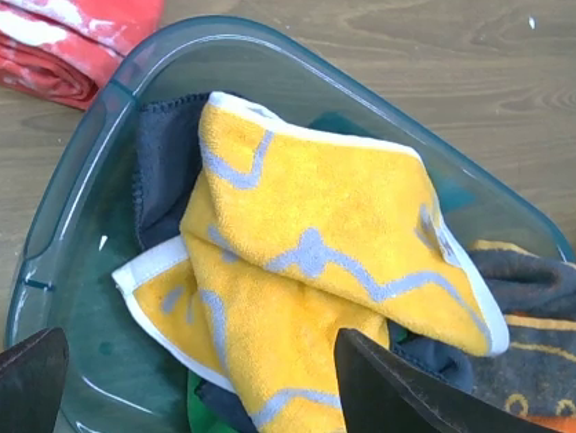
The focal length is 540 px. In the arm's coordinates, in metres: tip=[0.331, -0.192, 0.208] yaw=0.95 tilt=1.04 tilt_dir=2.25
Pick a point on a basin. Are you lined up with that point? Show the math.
Basin: at (88, 364)
Going straight down, the gripper lands at: (79, 335)
Offset right in the picture ≈ 0.006 m
Offset up in the picture ≈ -0.018 m
Picture right, in the arm's axes = (cos(yaw), sin(yaw)) = (cos(0.95), sin(0.95)) = (0.582, 0.813)
Picture up, in the arm's axes = (-sin(yaw), cos(yaw)) = (-0.813, 0.582)
Move = offset right × picture right + offset up × picture up = 0.006 × (0.582, 0.813) + (-0.018) × (-0.813, 0.582) = (0.018, -0.006) m
Target = tip + move = (0.331, -0.192) + (0.018, -0.006) = (0.349, -0.198) m
Distance to move = √(0.018² + (-0.006)²) = 0.019 m
Lined up (within 0.02 m)? 0.019 < 0.02, so yes
